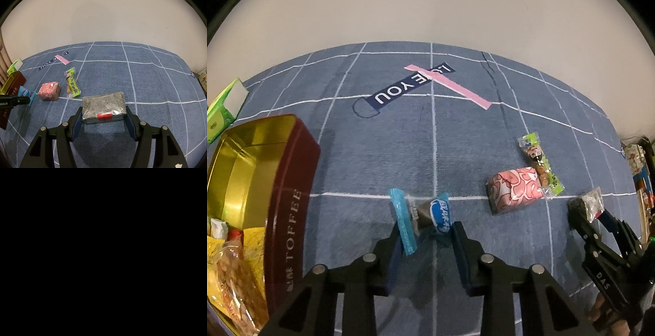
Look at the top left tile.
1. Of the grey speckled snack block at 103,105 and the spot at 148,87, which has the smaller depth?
the grey speckled snack block at 103,105
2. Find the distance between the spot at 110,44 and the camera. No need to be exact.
29 cm
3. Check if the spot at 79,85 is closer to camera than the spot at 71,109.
no
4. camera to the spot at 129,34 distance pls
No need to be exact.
28 cm
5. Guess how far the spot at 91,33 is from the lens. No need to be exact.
30 cm
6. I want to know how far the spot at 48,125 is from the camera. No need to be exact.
11 cm
